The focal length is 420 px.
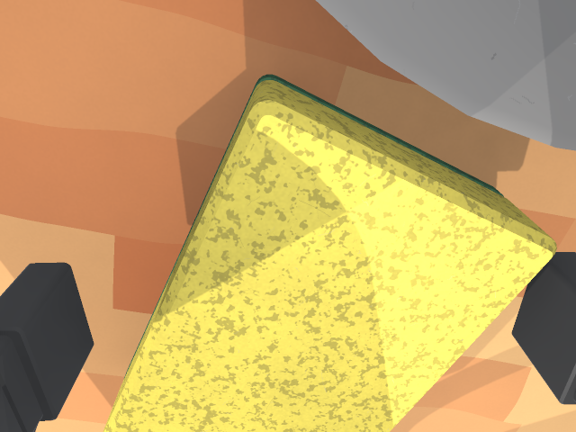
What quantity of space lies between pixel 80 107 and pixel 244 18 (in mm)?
43

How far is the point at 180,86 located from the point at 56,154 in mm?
36

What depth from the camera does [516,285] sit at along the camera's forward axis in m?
0.089

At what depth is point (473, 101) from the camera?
7.7 centimetres

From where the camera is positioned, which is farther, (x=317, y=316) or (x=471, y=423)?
(x=471, y=423)

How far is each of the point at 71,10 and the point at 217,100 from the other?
35 millimetres

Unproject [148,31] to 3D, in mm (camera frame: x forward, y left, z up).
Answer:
(91, 30, 40)

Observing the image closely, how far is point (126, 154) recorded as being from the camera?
0.339 feet

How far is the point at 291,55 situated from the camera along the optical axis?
94 millimetres

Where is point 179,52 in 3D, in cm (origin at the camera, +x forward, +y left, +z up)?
(9.3, 2.4, 3.6)

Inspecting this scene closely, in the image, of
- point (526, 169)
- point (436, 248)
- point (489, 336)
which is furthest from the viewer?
point (489, 336)

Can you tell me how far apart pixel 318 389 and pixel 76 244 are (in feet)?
0.246

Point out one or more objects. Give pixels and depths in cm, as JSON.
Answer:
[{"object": "sponge", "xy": [323, 279], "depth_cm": 8.7}]

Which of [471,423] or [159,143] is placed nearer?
[159,143]

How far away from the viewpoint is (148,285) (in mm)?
122

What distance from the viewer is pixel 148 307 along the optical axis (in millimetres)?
126

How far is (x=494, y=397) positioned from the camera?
0.149m

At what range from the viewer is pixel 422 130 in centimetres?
10.3
